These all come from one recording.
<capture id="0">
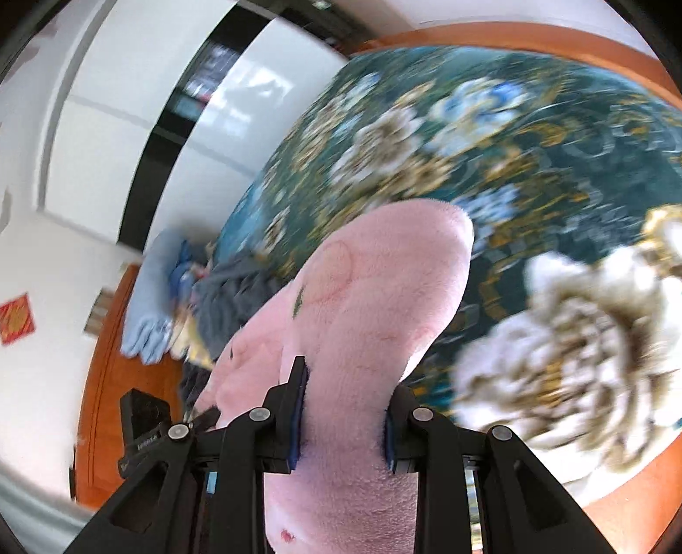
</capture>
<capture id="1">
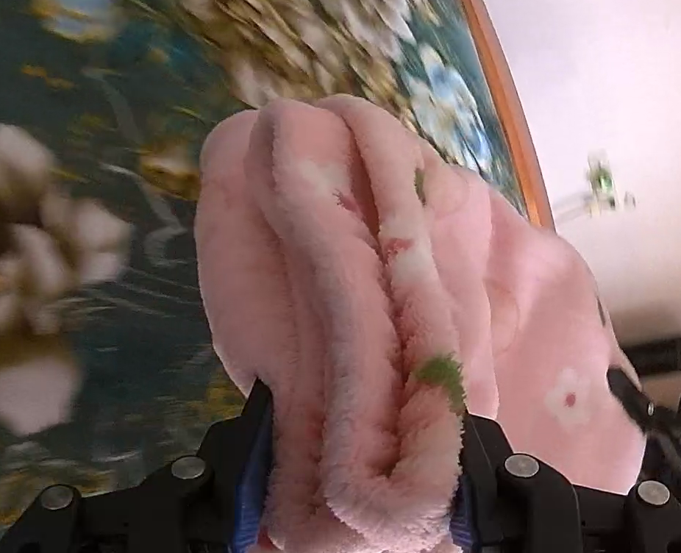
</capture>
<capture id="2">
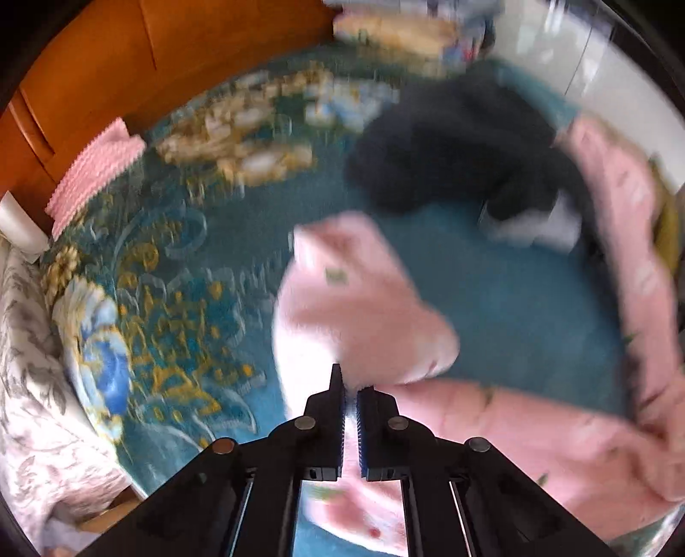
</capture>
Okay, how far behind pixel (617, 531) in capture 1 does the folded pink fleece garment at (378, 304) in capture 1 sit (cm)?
4.0 cm
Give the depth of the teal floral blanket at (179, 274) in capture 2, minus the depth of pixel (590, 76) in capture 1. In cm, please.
-121.8 cm
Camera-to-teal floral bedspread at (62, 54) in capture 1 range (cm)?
21.8 cm
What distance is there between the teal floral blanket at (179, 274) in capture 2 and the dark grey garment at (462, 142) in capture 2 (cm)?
30.4 cm
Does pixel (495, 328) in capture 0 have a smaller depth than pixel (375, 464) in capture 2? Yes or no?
no
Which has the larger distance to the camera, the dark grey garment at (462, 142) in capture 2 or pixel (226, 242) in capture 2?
pixel (226, 242) in capture 2
